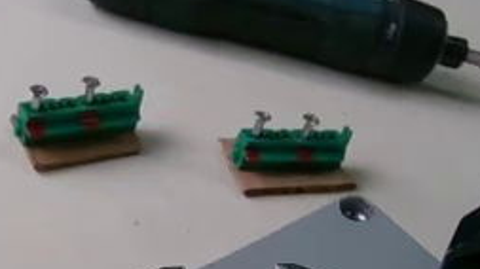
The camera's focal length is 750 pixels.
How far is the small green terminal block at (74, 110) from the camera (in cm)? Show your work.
Actual size ≈ 4.7 cm
Edges: (11, 121), (140, 99)
Size in pixels = √((140 - 11)² + (121 - 99)²) = 131 px
Distance = focal length × actual size / size in pixels = 750 × 4.7 / 131 = 26.9 cm
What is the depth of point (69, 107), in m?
0.269
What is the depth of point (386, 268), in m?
0.168
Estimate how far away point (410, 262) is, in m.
0.171
